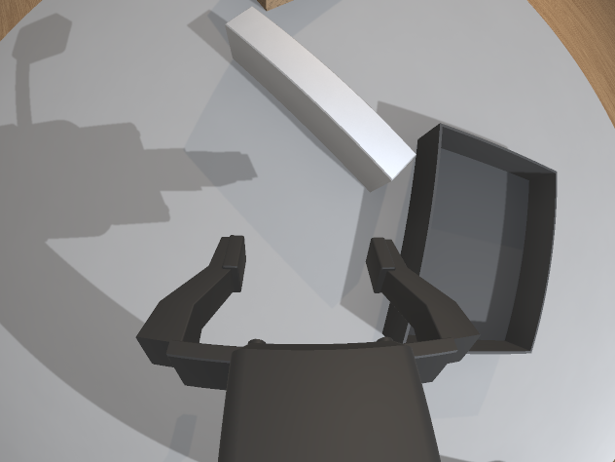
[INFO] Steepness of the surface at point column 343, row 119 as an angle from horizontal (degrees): 1
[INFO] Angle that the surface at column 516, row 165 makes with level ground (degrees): 90
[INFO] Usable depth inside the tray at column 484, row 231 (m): 0.04
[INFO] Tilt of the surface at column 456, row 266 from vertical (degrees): 90
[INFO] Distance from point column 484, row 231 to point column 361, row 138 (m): 0.14
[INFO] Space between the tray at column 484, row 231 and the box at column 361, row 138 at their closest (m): 0.02
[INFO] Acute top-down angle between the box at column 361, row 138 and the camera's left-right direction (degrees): 46
